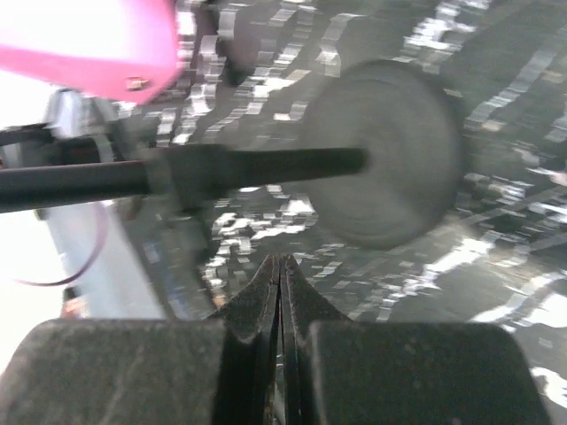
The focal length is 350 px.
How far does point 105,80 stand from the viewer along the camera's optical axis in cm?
34.5

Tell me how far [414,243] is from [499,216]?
0.050 meters

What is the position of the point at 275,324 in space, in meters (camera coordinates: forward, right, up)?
(0.083, -0.002, -0.026)

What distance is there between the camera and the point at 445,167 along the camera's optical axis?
0.629ft

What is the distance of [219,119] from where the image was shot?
1.080ft

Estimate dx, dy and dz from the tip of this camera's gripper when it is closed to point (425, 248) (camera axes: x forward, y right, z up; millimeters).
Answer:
(62, 88, 0)

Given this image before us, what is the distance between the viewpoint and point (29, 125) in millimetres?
422

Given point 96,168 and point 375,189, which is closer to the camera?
point 96,168

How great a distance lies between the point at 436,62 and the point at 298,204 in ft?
0.449

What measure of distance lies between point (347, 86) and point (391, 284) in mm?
134

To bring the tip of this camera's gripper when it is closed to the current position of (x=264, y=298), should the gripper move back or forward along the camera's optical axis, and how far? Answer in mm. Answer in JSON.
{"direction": "back", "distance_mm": 55}

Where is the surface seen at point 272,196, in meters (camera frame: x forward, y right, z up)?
(0.297, -0.010, 0.017)

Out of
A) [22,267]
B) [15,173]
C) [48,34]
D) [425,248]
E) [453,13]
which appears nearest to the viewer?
[15,173]

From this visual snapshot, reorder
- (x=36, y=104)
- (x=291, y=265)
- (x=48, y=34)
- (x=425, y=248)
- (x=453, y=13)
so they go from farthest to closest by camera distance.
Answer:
(x=36, y=104), (x=48, y=34), (x=425, y=248), (x=453, y=13), (x=291, y=265)

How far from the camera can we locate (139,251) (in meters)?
0.516

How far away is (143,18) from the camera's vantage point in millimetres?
323

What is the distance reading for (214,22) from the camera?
1.012 feet

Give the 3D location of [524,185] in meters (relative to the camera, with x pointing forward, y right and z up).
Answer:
(0.170, 0.119, 0.015)

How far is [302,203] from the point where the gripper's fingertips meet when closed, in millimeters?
129

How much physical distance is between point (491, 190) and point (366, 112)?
0.282 ft

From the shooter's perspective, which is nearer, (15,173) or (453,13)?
(15,173)

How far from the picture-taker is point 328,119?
23.8 cm

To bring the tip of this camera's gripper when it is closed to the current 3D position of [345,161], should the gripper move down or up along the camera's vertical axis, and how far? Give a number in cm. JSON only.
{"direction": "up", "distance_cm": 5.0}

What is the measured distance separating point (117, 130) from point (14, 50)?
0.216 metres

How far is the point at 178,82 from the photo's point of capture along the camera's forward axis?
0.366 m

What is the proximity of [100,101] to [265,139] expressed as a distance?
0.356m

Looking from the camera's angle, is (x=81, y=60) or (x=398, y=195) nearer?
(x=398, y=195)
